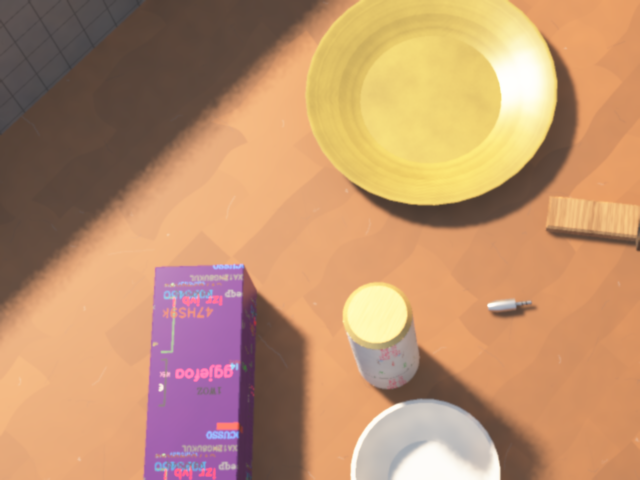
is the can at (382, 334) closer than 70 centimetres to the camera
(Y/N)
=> N
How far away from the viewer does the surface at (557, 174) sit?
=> approximately 115.4 centimetres
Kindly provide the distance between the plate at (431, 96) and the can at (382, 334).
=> approximately 29.4 centimetres
